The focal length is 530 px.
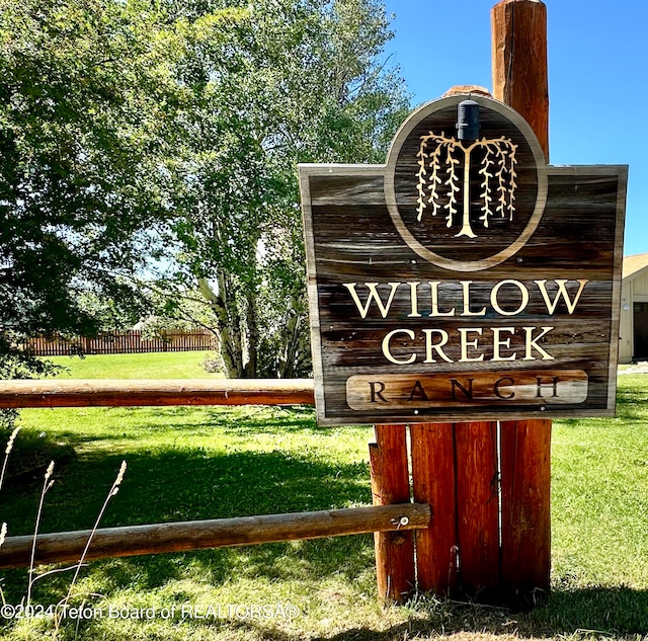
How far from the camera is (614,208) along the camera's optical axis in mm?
2363

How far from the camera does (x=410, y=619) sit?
2.48m

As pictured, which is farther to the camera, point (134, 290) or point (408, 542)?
point (134, 290)

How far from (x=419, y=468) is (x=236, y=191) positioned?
8.57 meters

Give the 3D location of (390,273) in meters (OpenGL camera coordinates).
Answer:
(0.29, 0.20, -2.31)

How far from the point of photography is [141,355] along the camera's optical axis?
23.5 metres

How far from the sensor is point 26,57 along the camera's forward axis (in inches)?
216

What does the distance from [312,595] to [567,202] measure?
237 cm

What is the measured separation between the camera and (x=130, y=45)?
24.5 ft

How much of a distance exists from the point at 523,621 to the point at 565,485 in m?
2.70

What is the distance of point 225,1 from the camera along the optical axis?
1165 cm

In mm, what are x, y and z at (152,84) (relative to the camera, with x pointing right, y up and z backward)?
(-2550, 3505, -7824)

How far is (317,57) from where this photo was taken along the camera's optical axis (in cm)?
1302

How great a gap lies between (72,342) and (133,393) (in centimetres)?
411

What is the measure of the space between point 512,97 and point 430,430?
1685mm

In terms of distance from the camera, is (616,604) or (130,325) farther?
(130,325)

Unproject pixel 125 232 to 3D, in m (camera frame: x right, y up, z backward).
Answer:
(-2.29, 1.02, -6.07)

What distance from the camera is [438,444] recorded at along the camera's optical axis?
2576mm

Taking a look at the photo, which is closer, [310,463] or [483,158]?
[483,158]

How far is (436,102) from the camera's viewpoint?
7.36ft

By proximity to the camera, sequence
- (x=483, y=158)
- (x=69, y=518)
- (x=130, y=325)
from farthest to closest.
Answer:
(x=130, y=325) > (x=69, y=518) > (x=483, y=158)

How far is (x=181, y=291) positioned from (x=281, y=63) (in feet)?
18.9

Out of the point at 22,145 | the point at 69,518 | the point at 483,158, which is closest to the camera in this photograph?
the point at 483,158
